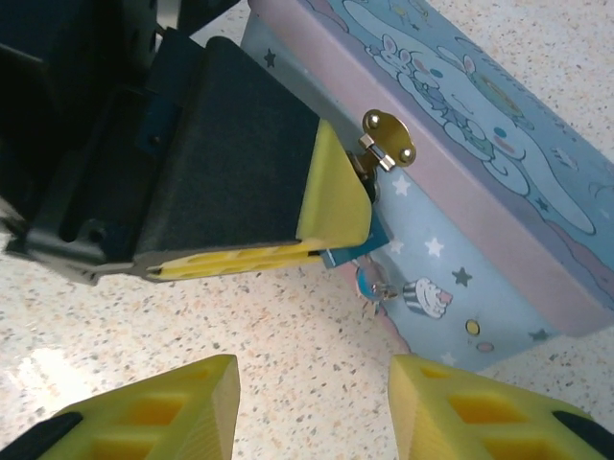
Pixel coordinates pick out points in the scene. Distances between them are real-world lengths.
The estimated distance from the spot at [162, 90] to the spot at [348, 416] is 0.190 meters.
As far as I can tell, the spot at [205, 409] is 0.068 meters from the camera.
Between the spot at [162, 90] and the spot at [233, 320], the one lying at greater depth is the spot at [233, 320].
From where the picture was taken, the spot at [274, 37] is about 0.138 meters away.
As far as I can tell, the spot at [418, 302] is 0.138 meters from the camera.
